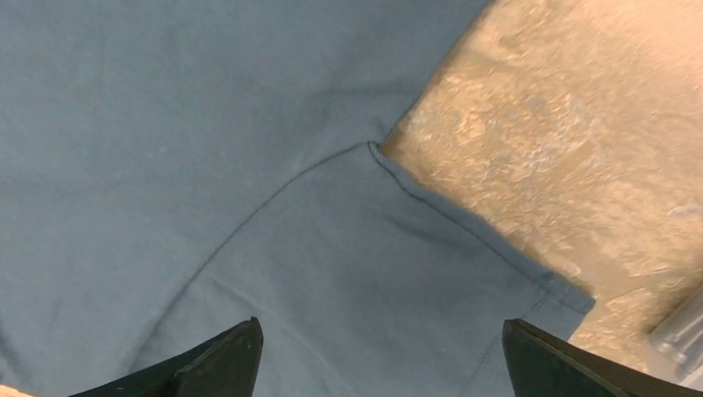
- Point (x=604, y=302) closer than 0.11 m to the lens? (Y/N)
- N
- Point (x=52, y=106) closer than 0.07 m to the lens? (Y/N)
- N
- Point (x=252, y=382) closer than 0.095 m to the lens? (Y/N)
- N
